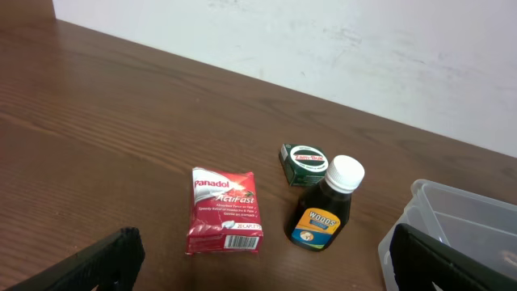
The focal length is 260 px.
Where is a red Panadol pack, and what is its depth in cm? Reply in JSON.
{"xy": [224, 230], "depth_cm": 23.8}
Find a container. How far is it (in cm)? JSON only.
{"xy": [467, 219], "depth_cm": 26.4}
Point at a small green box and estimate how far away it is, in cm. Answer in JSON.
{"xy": [304, 161], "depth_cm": 35.9}
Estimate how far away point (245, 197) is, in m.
0.272
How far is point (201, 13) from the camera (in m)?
0.564
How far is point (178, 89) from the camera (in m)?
0.491
